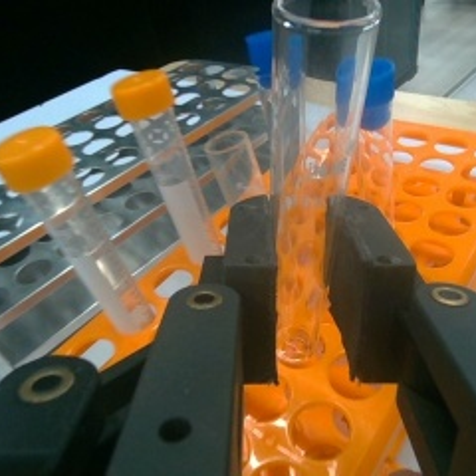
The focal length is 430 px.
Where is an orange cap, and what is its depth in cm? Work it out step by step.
Location: (32, 159)
Opposite edges: (0, 175), (64, 143)
Apparent span = sqrt((64 - 0)**2 + (175 - 143)**2) = 72 px
Real span ~ 2.0 cm
Depth = focal length * real span / apparent span = 430 * 2.0 / 72 = 11.9 cm
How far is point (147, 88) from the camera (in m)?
0.148
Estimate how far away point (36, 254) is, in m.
0.217
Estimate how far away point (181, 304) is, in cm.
7.1
